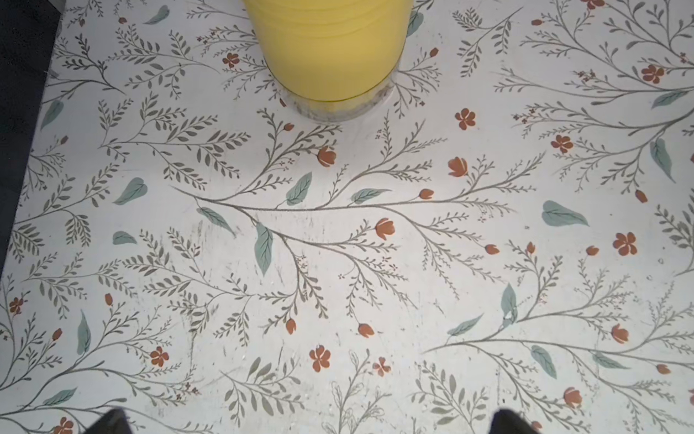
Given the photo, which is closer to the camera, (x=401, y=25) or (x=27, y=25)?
(x=401, y=25)

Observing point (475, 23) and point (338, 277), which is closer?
point (338, 277)

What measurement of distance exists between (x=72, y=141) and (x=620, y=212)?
1.502ft

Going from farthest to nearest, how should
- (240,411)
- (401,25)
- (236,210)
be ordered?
1. (236,210)
2. (240,411)
3. (401,25)

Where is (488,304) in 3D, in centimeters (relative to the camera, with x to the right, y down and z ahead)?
(10.1, 6.0, 28.4)

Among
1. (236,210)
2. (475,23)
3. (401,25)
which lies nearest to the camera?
(401,25)

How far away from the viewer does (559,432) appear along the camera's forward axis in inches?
10.46

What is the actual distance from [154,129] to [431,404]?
30.9 centimetres

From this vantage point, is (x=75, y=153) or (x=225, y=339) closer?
(x=225, y=339)

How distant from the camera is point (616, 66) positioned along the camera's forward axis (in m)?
0.321

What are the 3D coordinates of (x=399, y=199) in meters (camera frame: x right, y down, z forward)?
(0.040, -0.013, 0.302)

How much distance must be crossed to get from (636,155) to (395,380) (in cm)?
24.0

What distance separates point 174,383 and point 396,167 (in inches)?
9.27

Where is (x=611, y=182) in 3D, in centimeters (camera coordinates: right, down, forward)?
(19.5, -2.4, 30.1)

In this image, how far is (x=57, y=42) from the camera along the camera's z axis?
34.2cm

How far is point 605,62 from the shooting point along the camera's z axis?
322 mm

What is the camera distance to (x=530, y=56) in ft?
1.066

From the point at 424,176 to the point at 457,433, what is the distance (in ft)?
0.574

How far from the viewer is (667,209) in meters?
0.296

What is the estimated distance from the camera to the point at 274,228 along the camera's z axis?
0.299 m

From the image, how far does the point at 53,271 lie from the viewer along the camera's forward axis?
29.4 cm

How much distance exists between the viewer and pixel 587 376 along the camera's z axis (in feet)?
0.895

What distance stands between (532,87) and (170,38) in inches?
12.75
